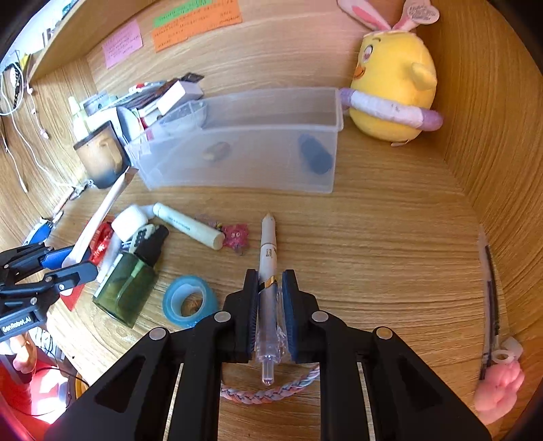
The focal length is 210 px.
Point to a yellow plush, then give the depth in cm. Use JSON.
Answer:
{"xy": [393, 88], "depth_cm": 17.4}

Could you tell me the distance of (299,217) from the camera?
191mm

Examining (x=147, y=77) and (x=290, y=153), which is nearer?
(x=290, y=153)

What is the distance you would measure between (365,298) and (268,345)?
0.080 metres

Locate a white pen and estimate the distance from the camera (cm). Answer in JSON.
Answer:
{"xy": [267, 251], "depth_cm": 14.2}

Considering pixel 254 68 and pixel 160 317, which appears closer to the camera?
pixel 160 317

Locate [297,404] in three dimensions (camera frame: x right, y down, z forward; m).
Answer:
(0.018, 0.106, 0.089)

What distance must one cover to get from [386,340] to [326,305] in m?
0.073

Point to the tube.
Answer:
[101,217]

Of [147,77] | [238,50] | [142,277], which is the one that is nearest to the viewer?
[142,277]

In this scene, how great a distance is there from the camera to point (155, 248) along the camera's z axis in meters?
0.167

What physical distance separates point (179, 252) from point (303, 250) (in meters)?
0.114

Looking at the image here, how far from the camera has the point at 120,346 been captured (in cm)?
12.3

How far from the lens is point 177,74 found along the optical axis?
13.55 inches

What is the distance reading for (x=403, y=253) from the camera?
145mm

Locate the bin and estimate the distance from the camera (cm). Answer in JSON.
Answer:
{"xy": [244, 142], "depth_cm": 18.2}

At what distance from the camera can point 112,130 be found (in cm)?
29.3

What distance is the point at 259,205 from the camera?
21.0cm

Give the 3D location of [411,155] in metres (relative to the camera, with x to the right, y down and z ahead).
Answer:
(0.203, -0.098, 0.232)

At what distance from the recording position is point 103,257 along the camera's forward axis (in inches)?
7.26

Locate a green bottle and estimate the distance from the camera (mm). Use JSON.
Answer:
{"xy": [127, 288], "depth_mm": 126}

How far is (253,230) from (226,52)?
0.367 m
